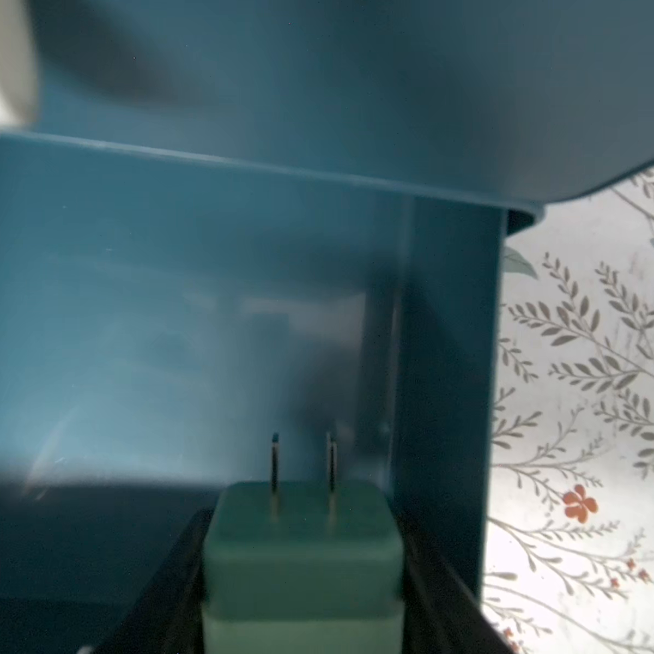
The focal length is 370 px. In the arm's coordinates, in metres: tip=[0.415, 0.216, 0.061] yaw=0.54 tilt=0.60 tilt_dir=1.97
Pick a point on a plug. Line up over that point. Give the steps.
Plug: at (302, 565)
Going straight down, the gripper lands at: (312, 531)
Error right in the picture ≈ -0.005 m
Error up in the picture ≈ 0.005 m, ignoring height (the point only appears below the landing spot because of the viewpoint)
Picture right, in the arm's axes = (cos(yaw), sin(yaw)) = (cos(0.54), sin(0.54)) = (0.858, 0.514)
Picture up, in the arm's axes = (-sin(yaw), cos(yaw)) = (-0.514, 0.858)
Move = error right * picture right + error up * picture up = -0.005 * (0.858, 0.514) + 0.005 * (-0.514, 0.858) = (-0.007, 0.002) m
Goal = tip + move = (0.415, 0.216) + (-0.007, 0.002) = (0.408, 0.218) m
Distance to move = sqrt((-0.007)^2 + 0.002^2) = 0.007 m
Lined up before the move (within 0.02 m)? 0.007 < 0.02, so yes
